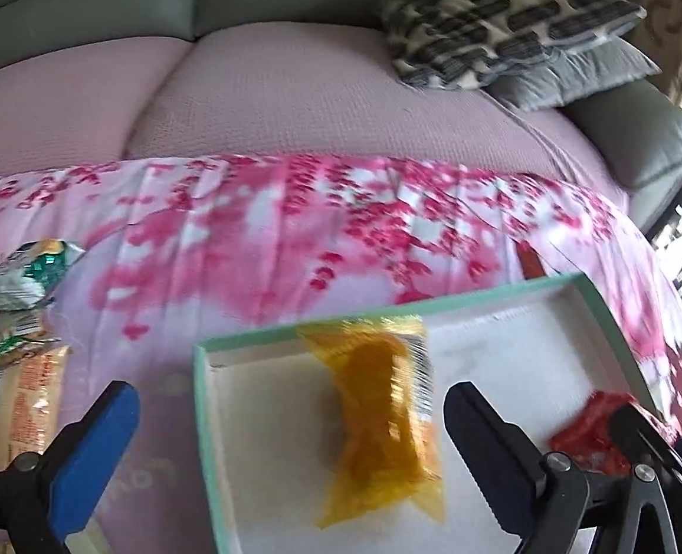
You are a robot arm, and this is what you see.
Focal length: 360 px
Q: Which is closer: the pink blossom-print cloth at (268, 230), the orange snack packet at (380, 425)?
A: the orange snack packet
Q: I want to know how far point (131, 22) is from the camera. A rough figure will do.
A: approx. 0.58 m
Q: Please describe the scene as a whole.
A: The photograph shows an indoor seating area with a cloth-covered table in front of a cushioned sofa. Several shiny wrapped items lie on the table, some of them inside a shallow open container. Black gripper parts are visible along the lower edge of the view.
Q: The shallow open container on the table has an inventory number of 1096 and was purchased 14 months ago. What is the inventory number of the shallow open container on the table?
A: The inventory number of the container is 1096.
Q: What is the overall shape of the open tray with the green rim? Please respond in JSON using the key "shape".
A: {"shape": "rectangular"}
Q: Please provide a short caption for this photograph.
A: A robotic gripper is positioned over a table of wrapped items in front of a sofa.
Q: which one closer to camera, point (577, 129) or point (409, 17)?
A: point (409, 17)
